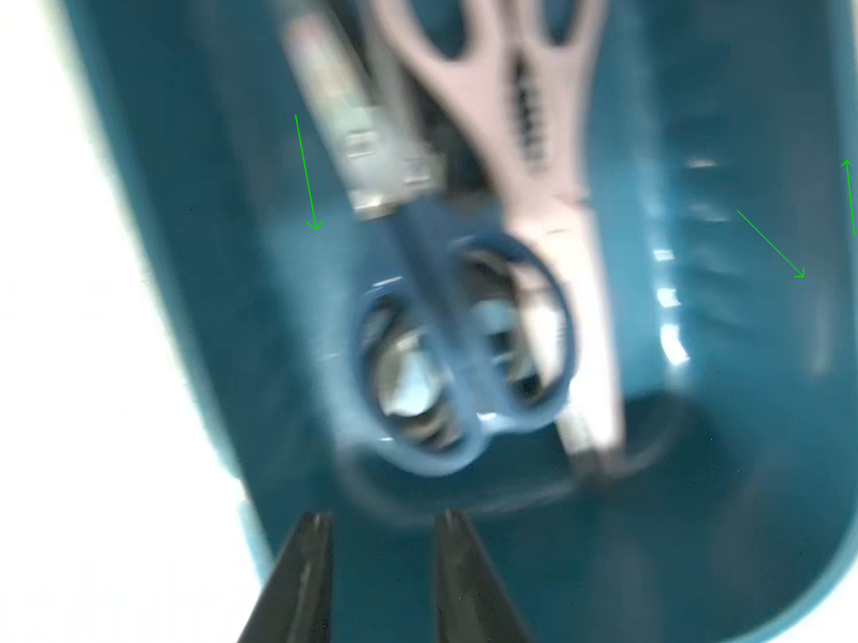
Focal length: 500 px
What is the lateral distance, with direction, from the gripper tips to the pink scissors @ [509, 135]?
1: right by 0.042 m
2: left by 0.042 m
1
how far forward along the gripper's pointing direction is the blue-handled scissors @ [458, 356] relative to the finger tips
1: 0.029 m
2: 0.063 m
2
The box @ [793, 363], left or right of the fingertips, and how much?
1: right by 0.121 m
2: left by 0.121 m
1
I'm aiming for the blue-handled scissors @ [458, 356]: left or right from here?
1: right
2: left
1
